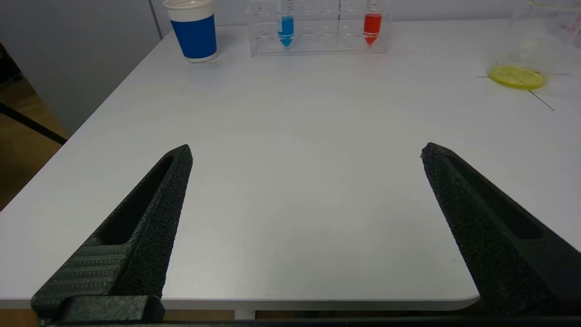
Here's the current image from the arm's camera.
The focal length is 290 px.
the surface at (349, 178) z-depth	28.8 centimetres
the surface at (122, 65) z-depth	78.2 centimetres
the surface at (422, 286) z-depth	20.8 centimetres
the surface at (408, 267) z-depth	21.9 centimetres
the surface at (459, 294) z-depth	20.2 centimetres
